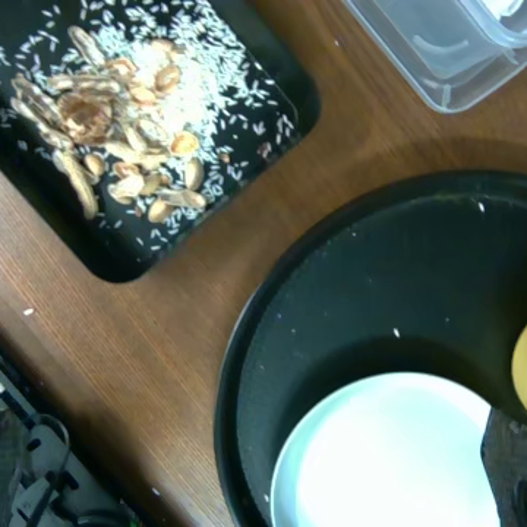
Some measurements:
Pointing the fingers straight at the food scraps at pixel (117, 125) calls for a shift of 10 cm left and 1 cm up.
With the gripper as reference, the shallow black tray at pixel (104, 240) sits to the left.
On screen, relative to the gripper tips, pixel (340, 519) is lower.
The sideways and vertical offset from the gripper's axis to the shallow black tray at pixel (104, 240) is 11 cm left and 6 cm down.
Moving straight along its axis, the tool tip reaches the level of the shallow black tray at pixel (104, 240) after 24 cm.
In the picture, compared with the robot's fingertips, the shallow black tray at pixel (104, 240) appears higher.
